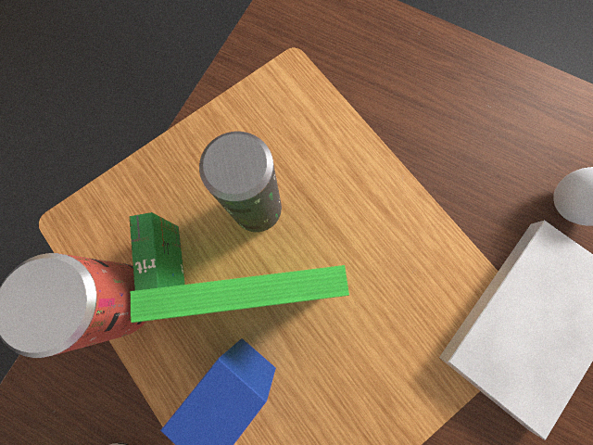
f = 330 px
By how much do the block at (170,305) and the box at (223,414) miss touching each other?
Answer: 3.3 centimeters
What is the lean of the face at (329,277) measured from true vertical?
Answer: 90°
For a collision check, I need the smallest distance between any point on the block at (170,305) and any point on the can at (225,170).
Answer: 5.3 centimeters
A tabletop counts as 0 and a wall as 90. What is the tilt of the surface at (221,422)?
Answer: 0°
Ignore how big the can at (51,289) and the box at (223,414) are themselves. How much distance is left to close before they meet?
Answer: 8.6 centimeters
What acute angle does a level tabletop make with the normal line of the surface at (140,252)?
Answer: 90°
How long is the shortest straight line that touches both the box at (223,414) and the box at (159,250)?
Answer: 6.2 centimeters
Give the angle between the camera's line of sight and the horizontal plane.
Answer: 78°
